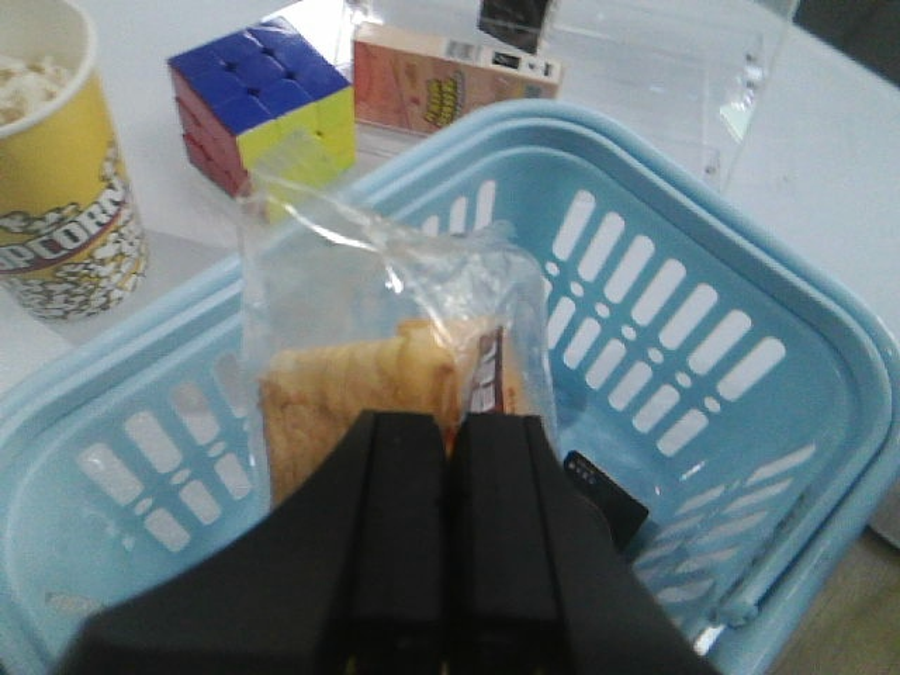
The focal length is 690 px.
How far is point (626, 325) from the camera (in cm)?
37.4
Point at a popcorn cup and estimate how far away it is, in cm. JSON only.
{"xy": [73, 245], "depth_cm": 38.9}
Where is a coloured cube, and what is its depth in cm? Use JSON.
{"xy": [255, 87], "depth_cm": 44.7}
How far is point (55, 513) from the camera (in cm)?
25.1
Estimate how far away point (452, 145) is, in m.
0.311
